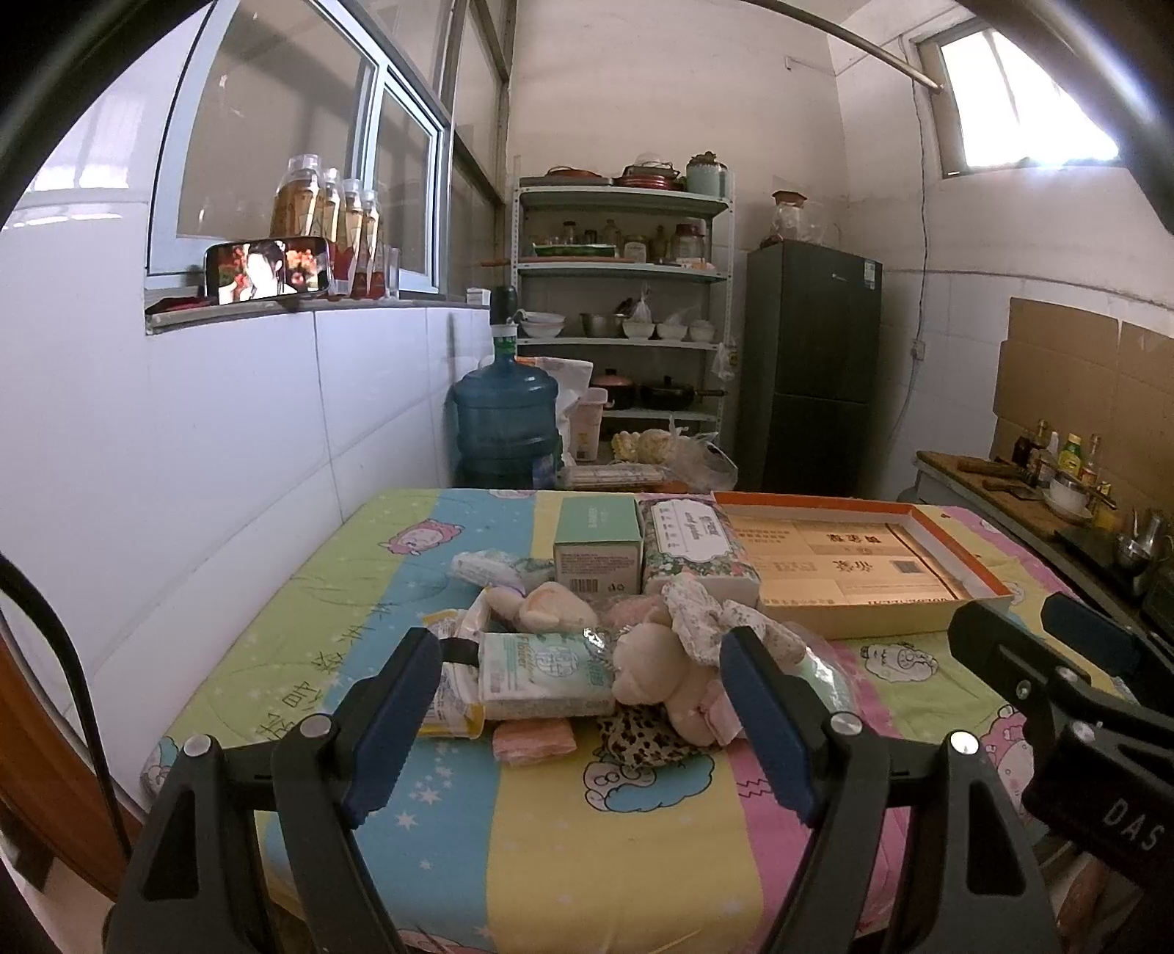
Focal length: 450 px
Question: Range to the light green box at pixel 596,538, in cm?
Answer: 32.9

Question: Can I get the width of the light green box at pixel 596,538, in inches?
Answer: 2.5

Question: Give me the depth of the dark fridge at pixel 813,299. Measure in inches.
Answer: 64.5

